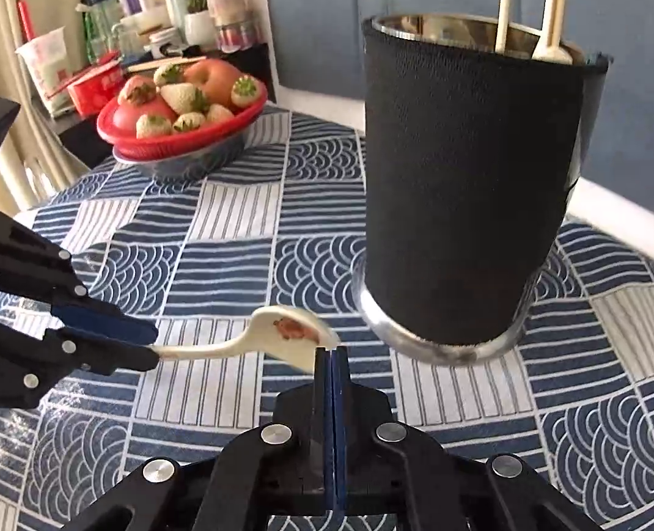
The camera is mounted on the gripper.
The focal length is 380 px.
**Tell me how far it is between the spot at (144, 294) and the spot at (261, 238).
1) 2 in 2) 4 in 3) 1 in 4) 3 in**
2

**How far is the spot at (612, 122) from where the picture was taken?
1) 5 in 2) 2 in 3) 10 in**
3

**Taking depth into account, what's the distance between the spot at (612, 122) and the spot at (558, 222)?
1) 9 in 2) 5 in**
1

